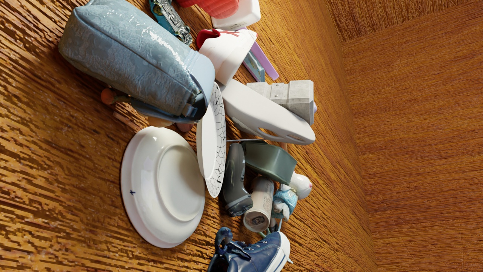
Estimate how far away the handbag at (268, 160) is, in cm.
78.3
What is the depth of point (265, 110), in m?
0.697
